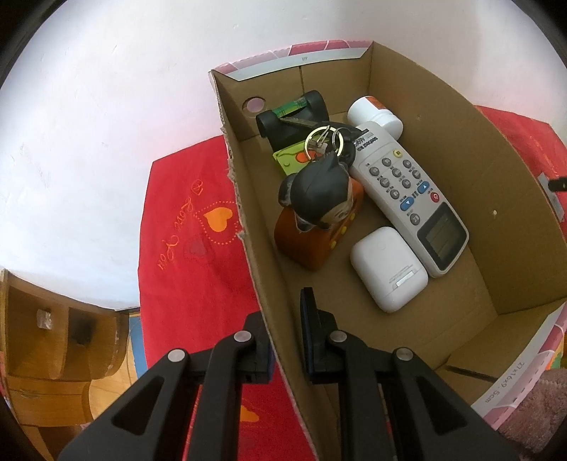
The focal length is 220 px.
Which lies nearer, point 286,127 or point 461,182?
point 461,182

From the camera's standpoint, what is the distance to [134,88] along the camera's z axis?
6.40 inches

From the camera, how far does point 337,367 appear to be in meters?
0.068

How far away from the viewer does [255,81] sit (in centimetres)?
18.0

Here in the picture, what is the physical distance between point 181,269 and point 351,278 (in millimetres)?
179

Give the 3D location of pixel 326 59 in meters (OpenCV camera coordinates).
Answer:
(0.047, -0.201, 0.173)

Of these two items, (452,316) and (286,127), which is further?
(286,127)

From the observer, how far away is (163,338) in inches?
7.75

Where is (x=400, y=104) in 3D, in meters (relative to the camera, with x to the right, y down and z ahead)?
(0.121, -0.144, 0.169)

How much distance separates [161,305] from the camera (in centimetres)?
21.3

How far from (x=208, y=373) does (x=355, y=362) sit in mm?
50

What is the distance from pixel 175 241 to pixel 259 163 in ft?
0.441

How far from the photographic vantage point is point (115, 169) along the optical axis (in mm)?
264

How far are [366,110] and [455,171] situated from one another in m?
0.108

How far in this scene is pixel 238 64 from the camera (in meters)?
0.168

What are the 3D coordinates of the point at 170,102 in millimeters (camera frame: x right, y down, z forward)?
(-140, -173, 201)

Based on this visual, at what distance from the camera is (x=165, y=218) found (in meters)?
0.256

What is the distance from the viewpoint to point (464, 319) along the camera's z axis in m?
0.133

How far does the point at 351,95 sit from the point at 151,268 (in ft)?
1.066

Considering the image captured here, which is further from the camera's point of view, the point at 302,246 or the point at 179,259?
the point at 179,259

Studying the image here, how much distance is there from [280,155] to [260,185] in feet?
0.118
